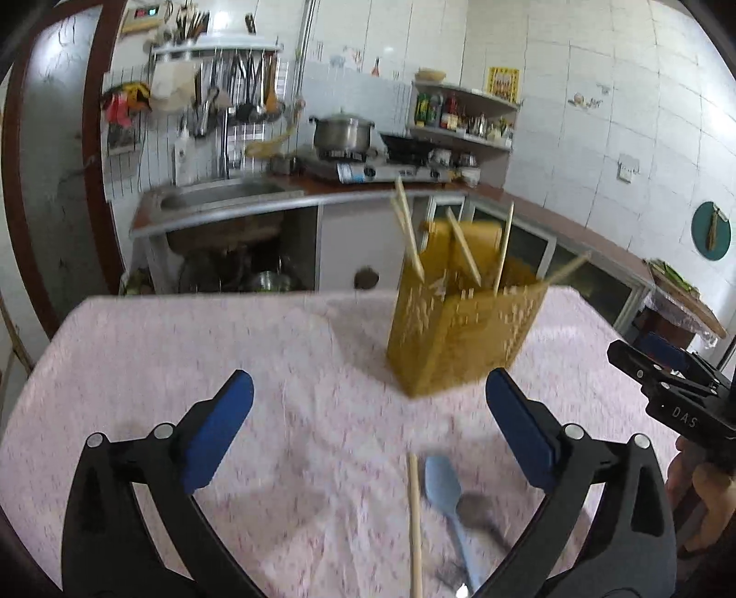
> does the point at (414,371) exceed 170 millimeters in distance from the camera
Yes
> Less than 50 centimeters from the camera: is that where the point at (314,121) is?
No
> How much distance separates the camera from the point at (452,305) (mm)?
226 millimeters or so.
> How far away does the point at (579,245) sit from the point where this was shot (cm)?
Estimated at 102.1 centimeters.
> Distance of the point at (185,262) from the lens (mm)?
It's about 1213 millimeters away.
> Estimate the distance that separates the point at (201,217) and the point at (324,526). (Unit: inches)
Somewhere around 30.4 inches.
